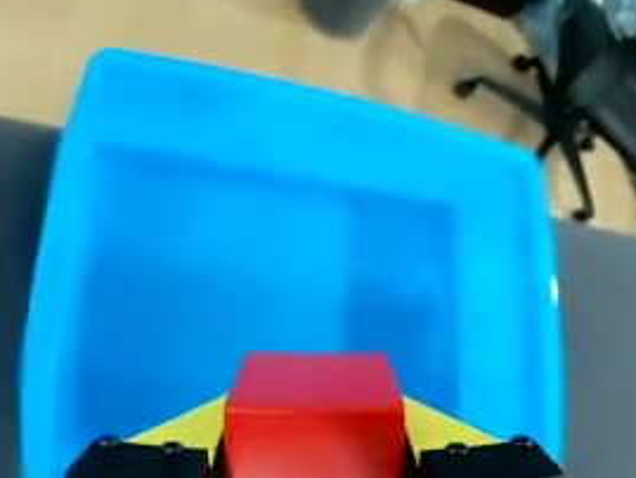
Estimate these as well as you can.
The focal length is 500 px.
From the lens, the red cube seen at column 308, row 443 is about 9.5 cm away.
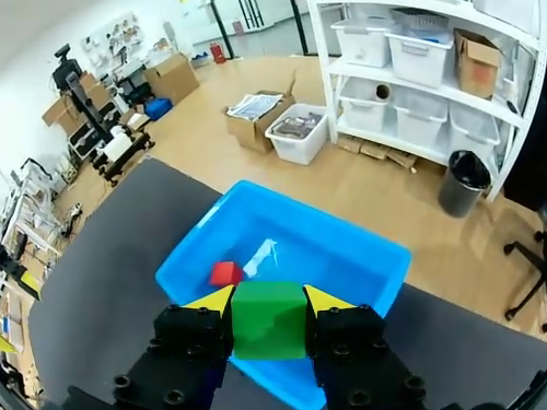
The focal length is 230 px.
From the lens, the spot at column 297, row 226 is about 28.5 cm away.
